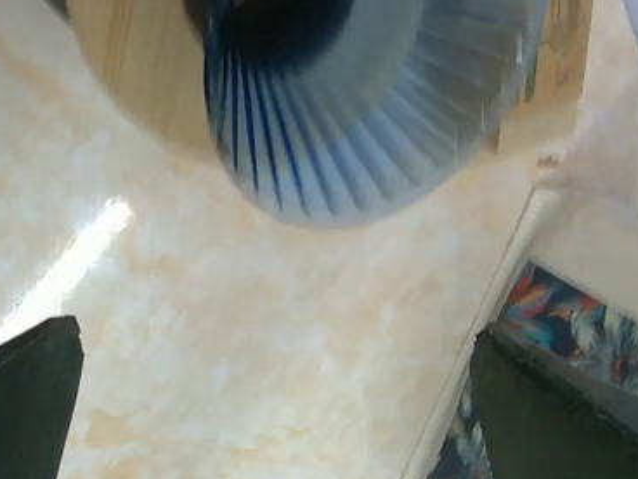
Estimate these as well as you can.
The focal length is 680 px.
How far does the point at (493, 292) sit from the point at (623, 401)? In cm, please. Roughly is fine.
~47 centimeters.

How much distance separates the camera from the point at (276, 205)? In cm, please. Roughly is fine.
~18 centimeters.

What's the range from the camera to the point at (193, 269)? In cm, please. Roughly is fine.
~40 centimeters.

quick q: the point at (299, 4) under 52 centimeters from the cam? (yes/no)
Yes.

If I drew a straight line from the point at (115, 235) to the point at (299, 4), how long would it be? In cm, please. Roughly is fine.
~19 centimeters.

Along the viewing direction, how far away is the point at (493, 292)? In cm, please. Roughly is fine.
~56 centimeters.

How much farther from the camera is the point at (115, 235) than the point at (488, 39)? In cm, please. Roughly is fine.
~17 centimeters.

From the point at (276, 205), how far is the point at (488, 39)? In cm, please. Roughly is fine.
~7 centimeters.

